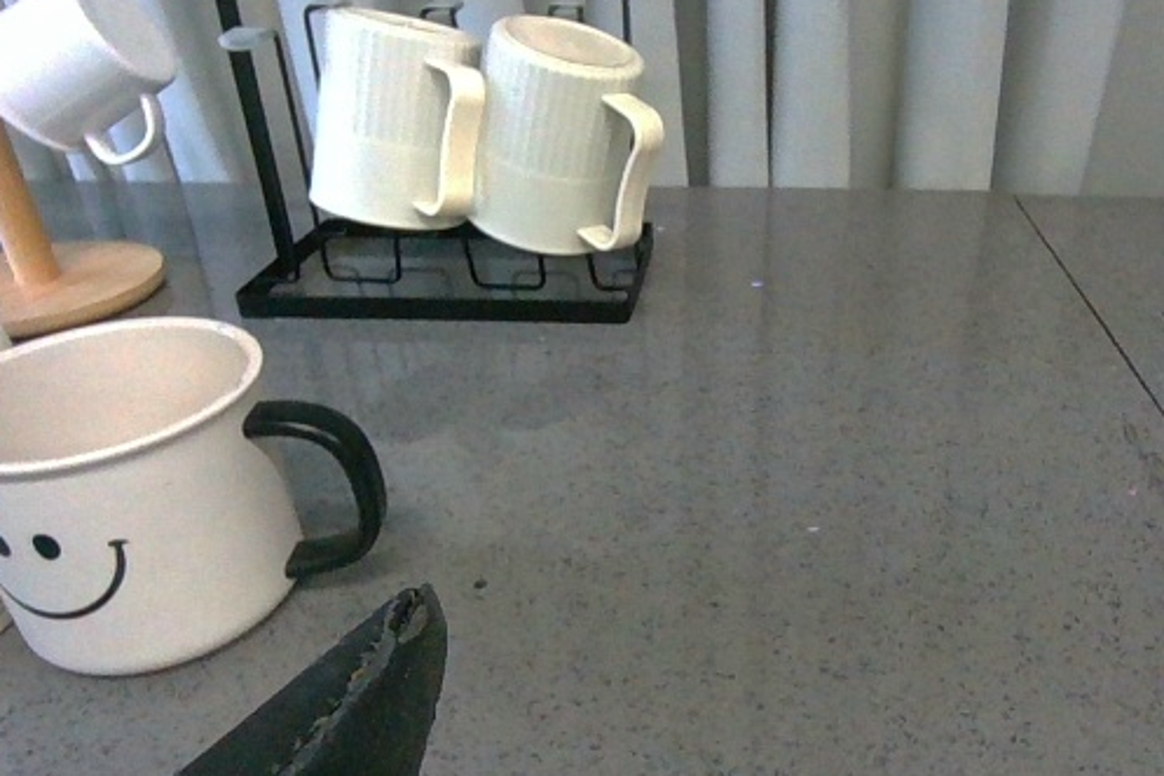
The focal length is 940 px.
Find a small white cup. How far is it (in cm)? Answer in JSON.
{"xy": [401, 85], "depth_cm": 45.6}
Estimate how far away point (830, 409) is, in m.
0.450
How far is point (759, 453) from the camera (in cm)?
41.5
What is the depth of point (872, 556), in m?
0.353
